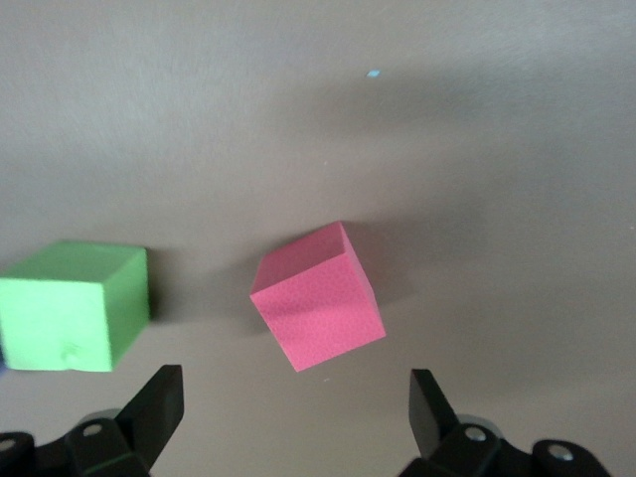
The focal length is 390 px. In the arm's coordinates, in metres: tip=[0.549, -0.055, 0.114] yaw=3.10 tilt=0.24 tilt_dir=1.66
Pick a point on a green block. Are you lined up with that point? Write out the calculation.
Green block: pixel (72, 307)
Spot straight below the gripper: (299, 317)
Offset right in the picture: about -0.128 m
Offset up in the picture: about 0.011 m
Picture right, in the arm's axes = (cos(yaw), sin(yaw)) = (cos(3.10), sin(3.10)) = (-0.999, 0.042)
Picture up, in the arm's axes = (-sin(yaw), cos(yaw)) = (-0.042, -0.999)
Move = offset right * picture right + offset up * picture up = -0.128 * (-0.999, 0.042) + 0.011 * (-0.042, -0.999) = (0.127, -0.016) m
Goal = tip + move = (0.549, -0.055) + (0.127, -0.016) = (0.676, -0.071) m
Distance to move = sqrt(0.127^2 + (-0.016)^2) = 0.128 m
Lined up (within 0.02 m)? 0.128 >= 0.02, so no
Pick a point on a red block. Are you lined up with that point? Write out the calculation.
Red block: pixel (319, 298)
Spot straight below the gripper: (299, 317)
Offset right in the picture: about 0.012 m
Offset up in the picture: about 0.011 m
Picture right, in the arm's axes = (cos(yaw), sin(yaw)) = (cos(3.10), sin(3.10)) = (-0.999, 0.042)
Picture up, in the arm's axes = (-sin(yaw), cos(yaw)) = (-0.042, -0.999)
Move = offset right * picture right + offset up * picture up = 0.012 * (-0.999, 0.042) + 0.011 * (-0.042, -0.999) = (-0.012, -0.010) m
Goal = tip + move = (0.549, -0.055) + (-0.012, -0.010) = (0.537, -0.065) m
Distance to move = sqrt((-0.012)^2 + (-0.010)^2) = 0.016 m
Lined up (within 0.02 m)? 0.016 < 0.02, so yes
